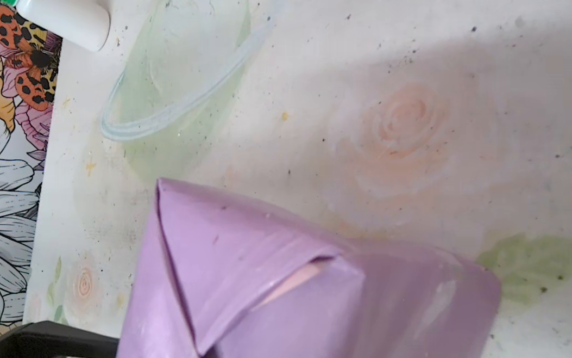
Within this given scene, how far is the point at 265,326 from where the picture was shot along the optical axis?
7.9 centimetres

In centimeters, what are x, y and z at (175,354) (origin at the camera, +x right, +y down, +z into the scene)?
(-3.0, 4.5, 9.3)

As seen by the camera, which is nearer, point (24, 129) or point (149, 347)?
point (149, 347)

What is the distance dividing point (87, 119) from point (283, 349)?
0.482 meters

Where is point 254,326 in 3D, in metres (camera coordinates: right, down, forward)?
(-0.007, 0.032, 0.081)

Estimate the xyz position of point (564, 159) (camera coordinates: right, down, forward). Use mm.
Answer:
(120, -6, 166)

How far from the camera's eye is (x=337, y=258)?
0.075 metres

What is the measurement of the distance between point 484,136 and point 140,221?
0.301 metres

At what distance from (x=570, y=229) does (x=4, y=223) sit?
2.229 ft

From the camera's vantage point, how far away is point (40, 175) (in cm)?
59.1

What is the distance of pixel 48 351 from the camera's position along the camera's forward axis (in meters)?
0.168

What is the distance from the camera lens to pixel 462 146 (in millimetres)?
192

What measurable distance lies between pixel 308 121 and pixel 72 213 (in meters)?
0.359

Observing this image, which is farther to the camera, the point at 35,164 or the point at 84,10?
the point at 35,164

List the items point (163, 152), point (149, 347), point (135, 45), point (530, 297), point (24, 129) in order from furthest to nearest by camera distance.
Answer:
point (24, 129) > point (135, 45) > point (163, 152) > point (530, 297) > point (149, 347)

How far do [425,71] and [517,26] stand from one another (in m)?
0.043

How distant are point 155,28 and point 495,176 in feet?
1.184

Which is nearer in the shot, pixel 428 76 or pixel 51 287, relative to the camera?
pixel 428 76

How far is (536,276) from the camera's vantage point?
6.27 inches

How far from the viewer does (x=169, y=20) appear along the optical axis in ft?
1.296

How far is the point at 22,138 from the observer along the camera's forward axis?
1.889 feet

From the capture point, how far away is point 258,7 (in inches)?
12.31

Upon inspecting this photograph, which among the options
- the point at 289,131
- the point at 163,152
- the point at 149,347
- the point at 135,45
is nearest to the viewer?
the point at 149,347
